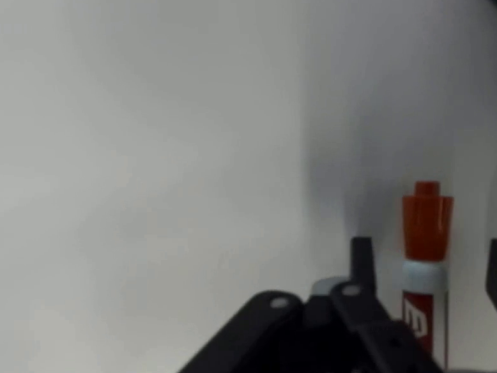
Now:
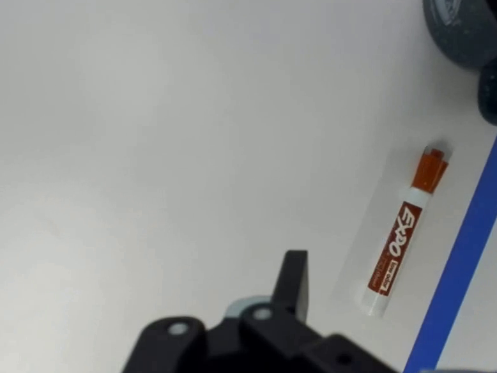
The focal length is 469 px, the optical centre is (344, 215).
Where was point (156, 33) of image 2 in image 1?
[72, 185]
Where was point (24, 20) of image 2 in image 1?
out of view
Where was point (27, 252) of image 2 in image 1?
out of view
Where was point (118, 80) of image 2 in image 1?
[39, 280]
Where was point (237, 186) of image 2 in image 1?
hidden
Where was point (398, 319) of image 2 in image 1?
out of view
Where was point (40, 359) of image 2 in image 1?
out of view
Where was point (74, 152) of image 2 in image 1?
out of view
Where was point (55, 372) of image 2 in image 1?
out of view
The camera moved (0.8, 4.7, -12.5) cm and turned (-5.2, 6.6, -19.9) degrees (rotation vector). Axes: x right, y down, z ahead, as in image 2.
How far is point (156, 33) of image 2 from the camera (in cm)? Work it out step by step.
Same point in image 1: (72, 185)
Lens distortion: small
Without the rotation = (72, 185) rotated by (5.2, -6.6, 19.9) degrees = (27, 29)
Shift in x = 27 - 156 = -129 px
Pixels from centre = 27 - 344 = -317 px
Depth = (focal length * move right - pixels from centre * move ahead) / shift = (469 * 0.8 - (-317) * (-12.5)) / (-129) = (375.2 - 3962.5) / (-129) = -3587.3 / (-129) = 27.8 cm
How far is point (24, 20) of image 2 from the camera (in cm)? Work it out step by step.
Same point in image 1: out of view, so can't triangulate
Estimated depth: about 26.3 cm
